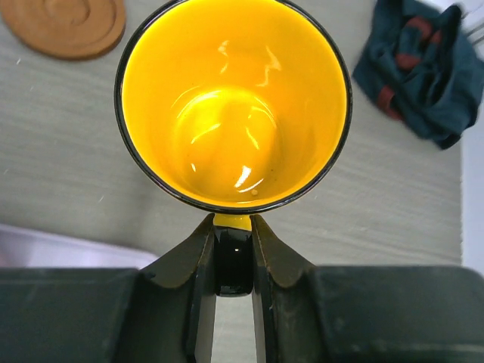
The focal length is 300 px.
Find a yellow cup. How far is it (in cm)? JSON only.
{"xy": [232, 91], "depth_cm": 15.2}
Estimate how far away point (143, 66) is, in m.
0.116
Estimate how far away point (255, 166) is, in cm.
15.1
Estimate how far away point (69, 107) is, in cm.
28.0
